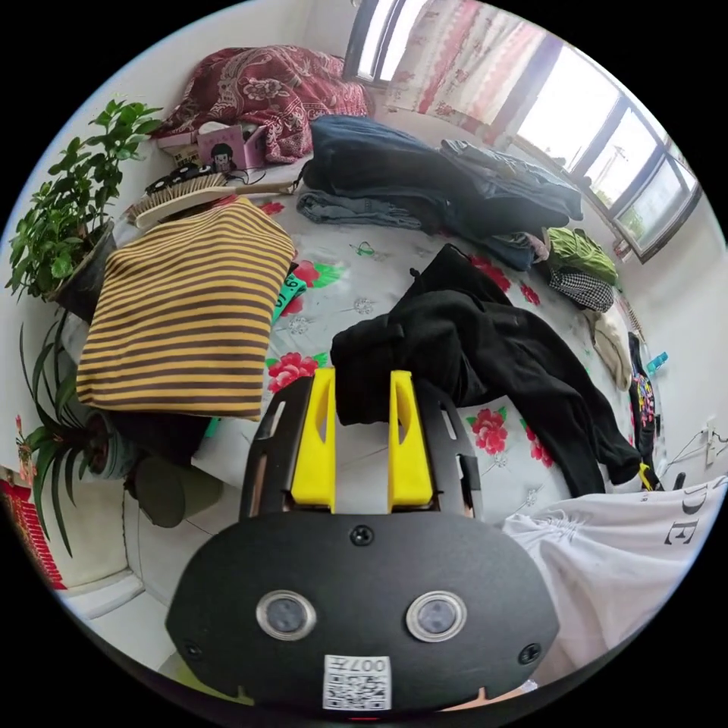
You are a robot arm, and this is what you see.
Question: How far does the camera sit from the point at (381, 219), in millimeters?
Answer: about 447mm

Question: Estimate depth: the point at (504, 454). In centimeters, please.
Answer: about 30.5cm

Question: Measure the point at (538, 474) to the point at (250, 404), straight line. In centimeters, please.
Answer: about 48.9cm

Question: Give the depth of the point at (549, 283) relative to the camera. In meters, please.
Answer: about 0.522m

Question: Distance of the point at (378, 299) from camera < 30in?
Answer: yes

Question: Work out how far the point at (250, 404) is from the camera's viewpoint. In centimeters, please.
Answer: about 19.4cm

